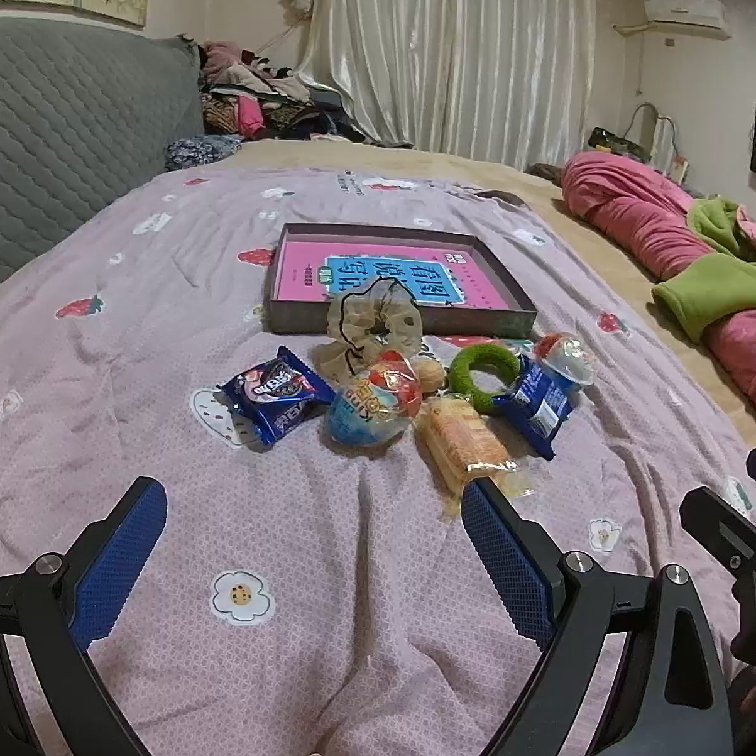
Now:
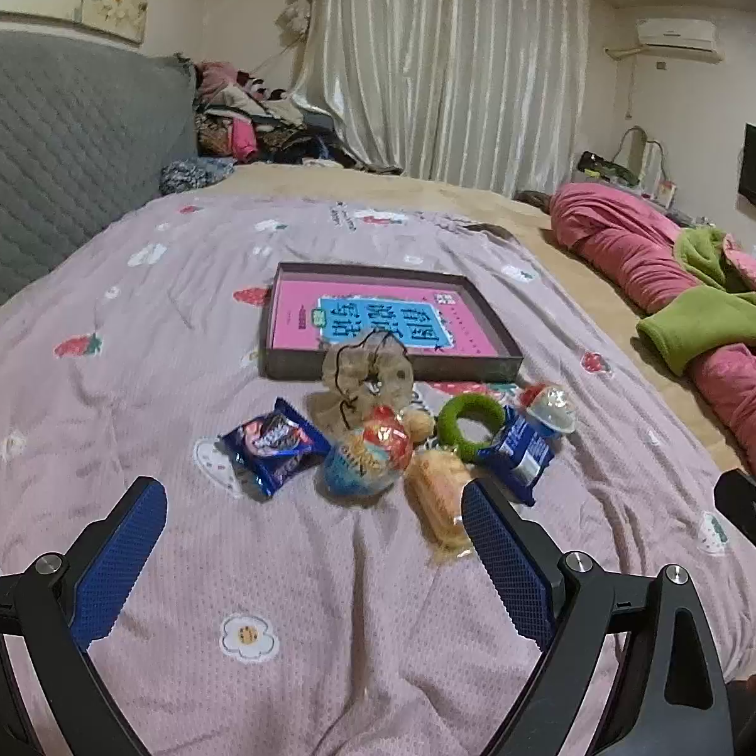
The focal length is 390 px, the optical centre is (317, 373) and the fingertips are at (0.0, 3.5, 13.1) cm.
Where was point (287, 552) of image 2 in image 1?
[286, 504]
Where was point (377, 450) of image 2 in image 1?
[383, 393]
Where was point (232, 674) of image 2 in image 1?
[222, 638]
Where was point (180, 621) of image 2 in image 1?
[168, 578]
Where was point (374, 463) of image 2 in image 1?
[381, 407]
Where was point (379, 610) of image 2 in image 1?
[386, 566]
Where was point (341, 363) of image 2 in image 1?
[346, 311]
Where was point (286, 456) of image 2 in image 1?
[287, 403]
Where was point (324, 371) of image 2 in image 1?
[329, 320]
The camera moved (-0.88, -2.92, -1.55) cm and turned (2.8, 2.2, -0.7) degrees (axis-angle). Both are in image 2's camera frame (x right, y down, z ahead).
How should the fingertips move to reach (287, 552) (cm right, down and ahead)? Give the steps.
Same point in image 1: (286, 504)
Lens distortion: too large to triangulate
Depth ≈ 24.5 cm
Right of the camera ≈ -2.0 cm
Down from the camera ≈ 12.2 cm
From the fingertips = (right, down, depth) − fingertips = (-2.0, 12.2, 24.5) − (0.0, 3.5, 13.1) = (-2.0, 8.7, 11.4) cm
Between the fingers? no
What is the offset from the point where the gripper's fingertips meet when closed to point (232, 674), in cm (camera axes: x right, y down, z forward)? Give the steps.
Same point in image 1: (222, 638)
Lens distortion: too large to triangulate
Depth ≈ 17.5 cm
Right of the camera ≈ -5.1 cm
Down from the camera ≈ 17.8 cm
From the fingertips = (right, down, depth) − fingertips = (-5.1, 17.8, 17.5) − (0.0, 3.5, 13.1) = (-5.1, 14.3, 4.4) cm
Between the fingers? no
